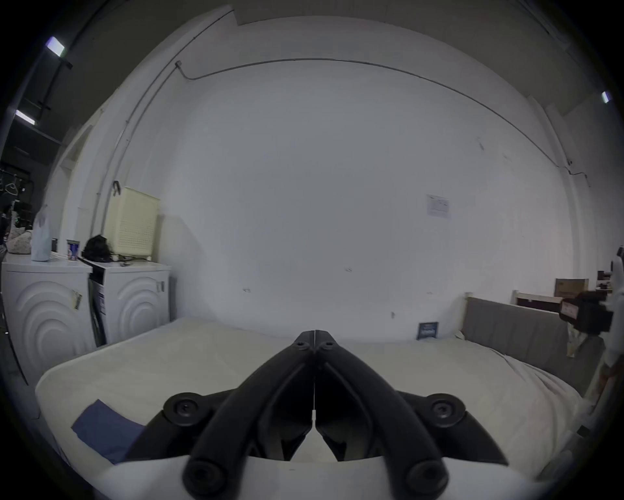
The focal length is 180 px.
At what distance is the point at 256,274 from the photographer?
1.165m

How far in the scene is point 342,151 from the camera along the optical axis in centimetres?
121.0

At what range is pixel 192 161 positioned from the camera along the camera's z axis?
1257 millimetres

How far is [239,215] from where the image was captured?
120.2cm

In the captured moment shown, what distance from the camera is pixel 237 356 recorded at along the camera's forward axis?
28.32 inches

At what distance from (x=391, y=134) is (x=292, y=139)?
2.575ft

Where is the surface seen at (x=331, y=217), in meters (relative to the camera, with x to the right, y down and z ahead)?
(0.127, -0.213, 1.177)

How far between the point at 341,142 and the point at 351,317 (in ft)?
4.044

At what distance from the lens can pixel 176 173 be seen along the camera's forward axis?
49.46 inches

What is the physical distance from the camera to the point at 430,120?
47.56 inches

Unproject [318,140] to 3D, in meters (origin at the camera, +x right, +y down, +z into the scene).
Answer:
(0.045, -0.822, 1.222)

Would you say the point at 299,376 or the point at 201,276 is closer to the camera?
the point at 299,376

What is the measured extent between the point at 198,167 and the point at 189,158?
0.590 ft

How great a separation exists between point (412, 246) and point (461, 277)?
0.512m

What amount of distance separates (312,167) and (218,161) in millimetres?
753

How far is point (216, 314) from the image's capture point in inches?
45.35

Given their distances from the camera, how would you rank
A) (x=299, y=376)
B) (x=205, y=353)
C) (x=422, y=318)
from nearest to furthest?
(x=299, y=376), (x=205, y=353), (x=422, y=318)

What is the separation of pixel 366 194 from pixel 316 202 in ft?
1.122

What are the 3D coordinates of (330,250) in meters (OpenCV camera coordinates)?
(0.116, -0.003, 1.161)

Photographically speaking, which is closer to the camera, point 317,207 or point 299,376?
point 299,376

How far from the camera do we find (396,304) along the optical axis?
111.7 centimetres

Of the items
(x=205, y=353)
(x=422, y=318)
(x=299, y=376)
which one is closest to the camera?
(x=299, y=376)

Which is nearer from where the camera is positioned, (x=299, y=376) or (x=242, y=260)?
(x=299, y=376)
